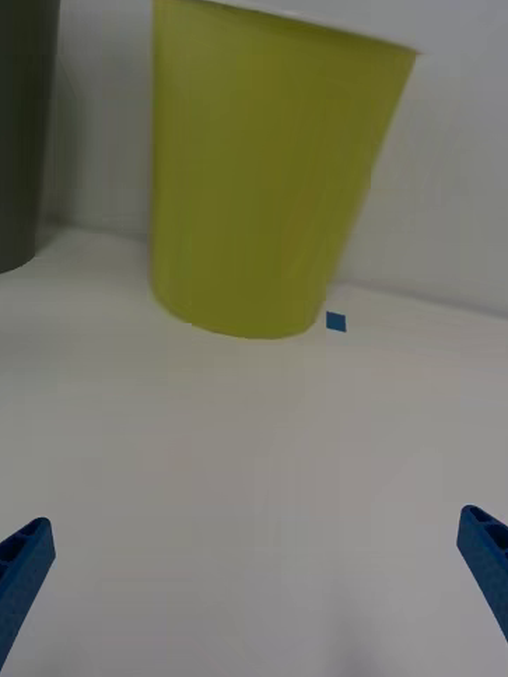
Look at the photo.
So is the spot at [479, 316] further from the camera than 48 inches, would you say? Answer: no
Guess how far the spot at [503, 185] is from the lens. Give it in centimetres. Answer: 55.7 centimetres
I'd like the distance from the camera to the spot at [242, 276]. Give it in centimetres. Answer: 42.8 centimetres
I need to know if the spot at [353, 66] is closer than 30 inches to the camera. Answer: yes
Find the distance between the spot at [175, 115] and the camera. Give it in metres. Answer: 0.390 metres
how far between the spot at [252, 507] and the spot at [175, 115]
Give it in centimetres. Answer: 27.0 centimetres
